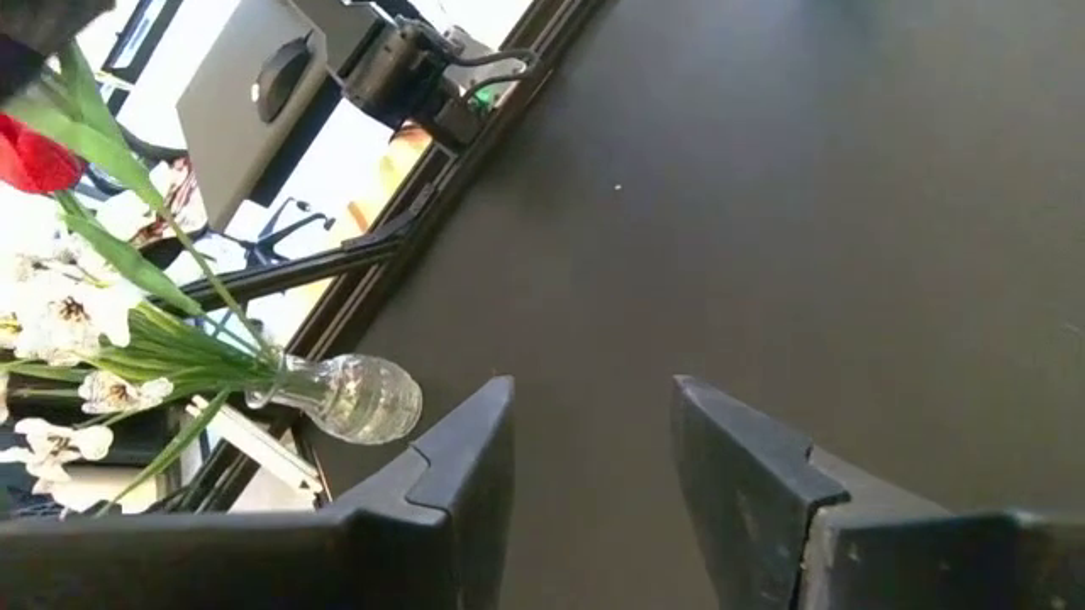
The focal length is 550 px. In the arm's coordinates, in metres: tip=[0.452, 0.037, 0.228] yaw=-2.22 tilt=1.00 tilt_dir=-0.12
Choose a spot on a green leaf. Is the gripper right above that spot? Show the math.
Green leaf: pixel (119, 253)
Where the gripper would land: (859, 503)
Gap right in the picture ≈ -0.261 m
Gap up in the picture ≈ 0.113 m
Picture right, in the arm's axes = (cos(yaw), sin(yaw)) = (cos(-2.22), sin(-2.22)) = (-0.605, -0.797)
Picture up, in the arm's axes = (-sin(yaw), cos(yaw)) = (0.797, -0.605)
Move = gap right × picture right + gap up × picture up = -0.261 × (-0.605, -0.797) + 0.113 × (0.797, -0.605) = (0.248, 0.140) m
New position = tip + move = (0.452, 0.037) + (0.248, 0.140) = (0.700, 0.177) m
Distance to move = √(0.248² + 0.140²) = 0.285 m
Lined up (within 0.02 m)? 0.285 ≥ 0.02, so no
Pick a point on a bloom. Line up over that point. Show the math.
Bloom: pixel (111, 395)
Where the gripper would land: (859, 503)
Gap right in the picture ≈ -0.275 m
Gap up in the picture ≈ 0.047 m
Picture right, in the arm's axes = (cos(yaw), sin(yaw)) = (cos(-2.22), sin(-2.22)) = (-0.605, -0.797)
Picture up, in the arm's axes = (-sin(yaw), cos(yaw)) = (0.797, -0.605)
Move = gap right × picture right + gap up × picture up = -0.275 × (-0.605, -0.797) + 0.047 × (0.797, -0.605) = (0.204, 0.191) m
New position = tip + move = (0.452, 0.037) + (0.204, 0.191) = (0.656, 0.228) m
Distance to move = √(0.204² + 0.191²) = 0.279 m
Lined up to begin with (within 0.02 m)? 0.279 ≥ 0.02, so no
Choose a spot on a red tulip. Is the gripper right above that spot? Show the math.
Red tulip: pixel (39, 166)
Where the gripper would land: (859, 503)
Gap right in the picture ≈ -0.305 m
Gap up in the picture ≈ 0.165 m
Picture right, in the arm's axes = (cos(yaw), sin(yaw)) = (cos(-2.22), sin(-2.22)) = (-0.605, -0.797)
Picture up, in the arm's axes = (-sin(yaw), cos(yaw)) = (0.797, -0.605)
Move = gap right × picture right + gap up × picture up = -0.305 × (-0.605, -0.797) + 0.165 × (0.797, -0.605) = (0.316, 0.143) m
New position = tip + move = (0.452, 0.037) + (0.316, 0.143) = (0.768, 0.180) m
Distance to move = √(0.316² + 0.143²) = 0.347 m
Lined up (within 0.02 m)? 0.347 ≥ 0.02, so no
